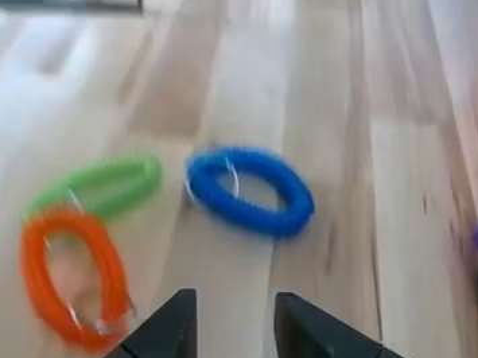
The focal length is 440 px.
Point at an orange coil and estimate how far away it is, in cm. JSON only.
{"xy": [63, 218], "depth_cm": 18.2}
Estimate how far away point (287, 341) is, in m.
0.09
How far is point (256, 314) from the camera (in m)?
0.17
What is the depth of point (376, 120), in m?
0.23
